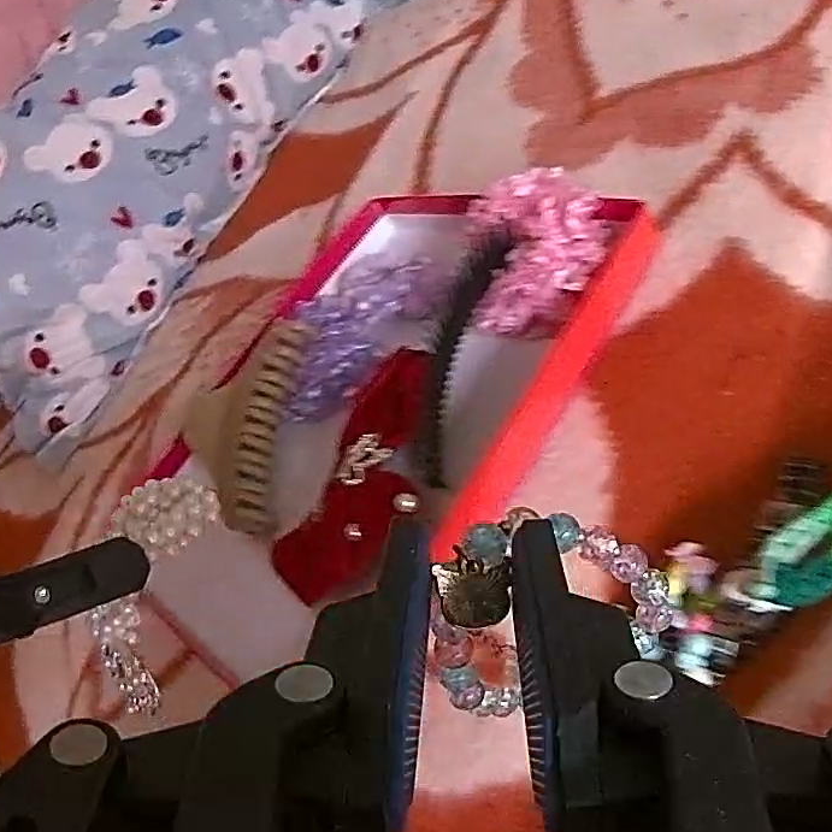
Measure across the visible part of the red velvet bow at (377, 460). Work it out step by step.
True size: about 11.5 cm
Opposite edges: (300, 598), (424, 379)
Apparent size = sqrt((424 - 300)^2 + (598 - 379)^2) = 252 px
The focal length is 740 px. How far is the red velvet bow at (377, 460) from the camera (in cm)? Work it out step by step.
Depth = focal length * true size / apparent size = 740 * 11.5 / 252 = 33.8 cm
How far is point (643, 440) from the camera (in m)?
0.302
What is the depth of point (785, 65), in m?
0.391
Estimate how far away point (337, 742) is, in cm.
7.0
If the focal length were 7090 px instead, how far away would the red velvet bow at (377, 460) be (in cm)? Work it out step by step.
Depth = focal length * true size / apparent size = 7090 * 11.5 / 252 = 323.6 cm
